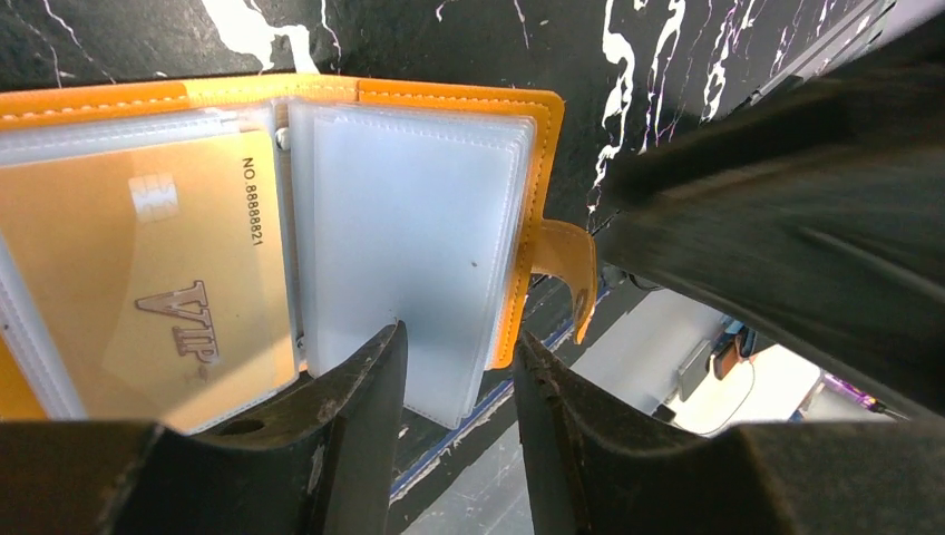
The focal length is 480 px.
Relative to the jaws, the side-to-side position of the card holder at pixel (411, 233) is 1.2 centimeters left.
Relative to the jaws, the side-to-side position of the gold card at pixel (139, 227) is 6.9 centimeters left.
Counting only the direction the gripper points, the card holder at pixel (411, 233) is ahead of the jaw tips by 1.1 centimeters.
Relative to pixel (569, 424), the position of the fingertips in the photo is higher.
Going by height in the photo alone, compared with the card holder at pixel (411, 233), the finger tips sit lower.
